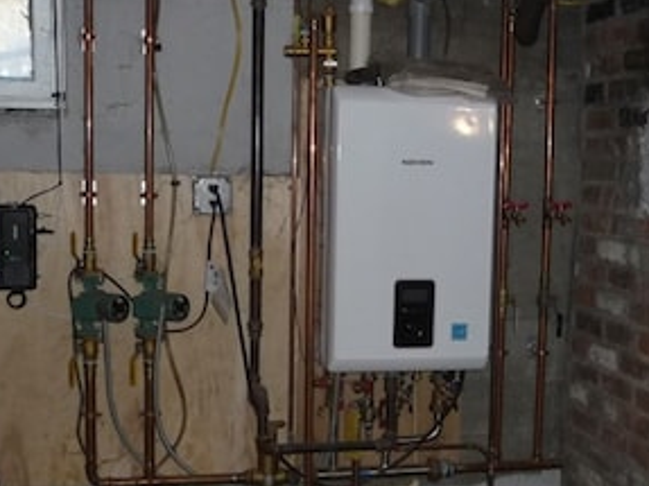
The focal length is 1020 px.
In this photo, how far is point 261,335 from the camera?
3.01 metres

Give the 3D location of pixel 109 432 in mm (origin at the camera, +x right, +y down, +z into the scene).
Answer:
(-623, 556, 2994)

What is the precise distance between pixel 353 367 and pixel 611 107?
1.06m

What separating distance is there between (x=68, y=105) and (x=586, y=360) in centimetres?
168

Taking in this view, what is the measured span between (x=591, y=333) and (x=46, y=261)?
63.0 inches

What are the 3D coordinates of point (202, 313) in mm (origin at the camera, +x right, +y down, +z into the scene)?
(-354, 208, 3008)

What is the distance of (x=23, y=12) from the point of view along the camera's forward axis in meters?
2.96

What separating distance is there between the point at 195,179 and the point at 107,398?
68cm

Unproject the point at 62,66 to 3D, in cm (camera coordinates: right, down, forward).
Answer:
(-72, -48, 292)

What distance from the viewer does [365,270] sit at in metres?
2.72

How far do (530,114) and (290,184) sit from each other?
77 cm

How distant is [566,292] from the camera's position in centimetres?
316

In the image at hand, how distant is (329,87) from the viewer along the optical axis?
2906mm

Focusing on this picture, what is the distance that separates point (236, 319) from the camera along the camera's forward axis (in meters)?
3.02

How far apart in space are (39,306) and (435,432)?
1202mm

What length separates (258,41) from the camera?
9.64ft

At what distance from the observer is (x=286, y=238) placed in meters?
3.02

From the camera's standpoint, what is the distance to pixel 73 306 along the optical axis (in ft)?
9.45
